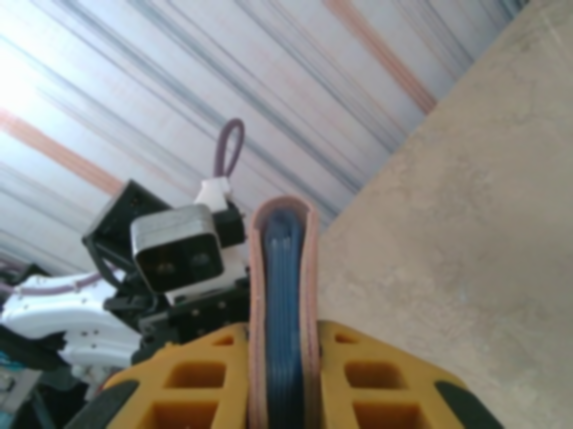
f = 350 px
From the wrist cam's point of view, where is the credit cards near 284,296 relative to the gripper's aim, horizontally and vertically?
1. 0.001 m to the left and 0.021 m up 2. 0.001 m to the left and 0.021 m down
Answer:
1.
